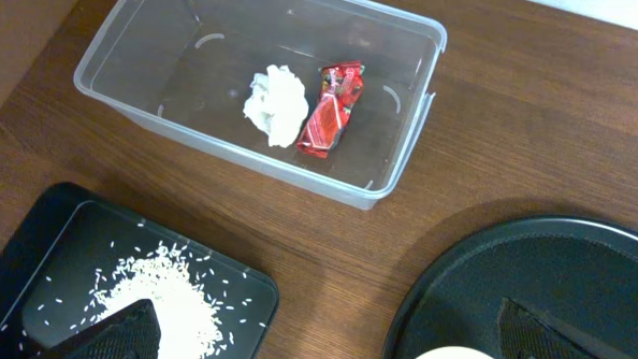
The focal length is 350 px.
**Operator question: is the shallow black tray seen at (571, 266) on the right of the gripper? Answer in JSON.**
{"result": true}

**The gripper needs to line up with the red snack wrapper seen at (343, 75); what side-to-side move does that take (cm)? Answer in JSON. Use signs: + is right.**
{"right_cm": 1.5}

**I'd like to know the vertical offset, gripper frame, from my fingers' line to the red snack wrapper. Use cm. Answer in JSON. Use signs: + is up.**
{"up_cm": 1.8}

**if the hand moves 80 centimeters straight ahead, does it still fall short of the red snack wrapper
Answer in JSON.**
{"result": false}

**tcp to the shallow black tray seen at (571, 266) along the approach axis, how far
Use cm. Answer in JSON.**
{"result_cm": 21.4}

